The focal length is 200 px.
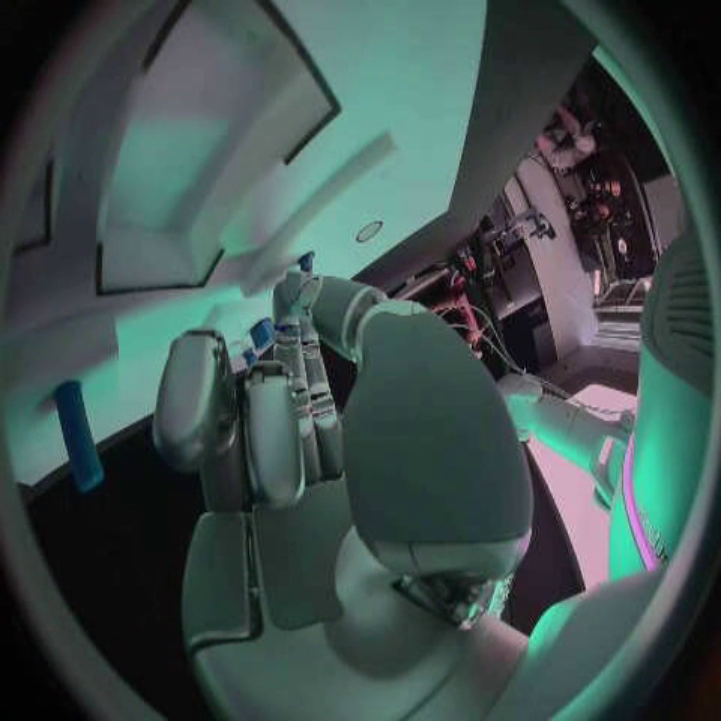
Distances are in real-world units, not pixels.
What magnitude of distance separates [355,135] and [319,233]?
54mm

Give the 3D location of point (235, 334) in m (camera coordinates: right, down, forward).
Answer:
(-0.113, -0.019, 0.170)

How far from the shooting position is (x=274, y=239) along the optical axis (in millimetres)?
95

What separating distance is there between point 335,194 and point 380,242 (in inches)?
4.29

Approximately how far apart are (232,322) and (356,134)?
141 millimetres

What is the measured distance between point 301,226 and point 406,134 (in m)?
0.066

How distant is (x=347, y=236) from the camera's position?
13.5 centimetres

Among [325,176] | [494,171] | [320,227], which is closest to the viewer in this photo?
[325,176]

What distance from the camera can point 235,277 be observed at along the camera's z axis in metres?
0.103

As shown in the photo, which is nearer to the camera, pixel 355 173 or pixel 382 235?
pixel 355 173

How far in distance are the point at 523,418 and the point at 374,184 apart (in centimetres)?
47.2

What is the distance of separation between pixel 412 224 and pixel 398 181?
0.092 m

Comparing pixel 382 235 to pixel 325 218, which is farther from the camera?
pixel 382 235

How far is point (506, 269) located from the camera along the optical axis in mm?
1046

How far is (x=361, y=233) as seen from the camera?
143 mm

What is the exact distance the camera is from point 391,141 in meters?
0.074

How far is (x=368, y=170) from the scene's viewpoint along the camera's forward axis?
0.277ft

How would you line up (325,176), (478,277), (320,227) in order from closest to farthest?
1. (325,176)
2. (320,227)
3. (478,277)

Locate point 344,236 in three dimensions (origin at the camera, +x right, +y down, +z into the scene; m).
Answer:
(-0.008, -0.069, 0.133)

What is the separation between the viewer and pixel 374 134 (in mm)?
66

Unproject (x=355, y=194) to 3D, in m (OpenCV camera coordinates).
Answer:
(0.000, -0.071, 0.096)

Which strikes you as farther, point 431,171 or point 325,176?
point 431,171

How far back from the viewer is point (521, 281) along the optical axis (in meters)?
1.014
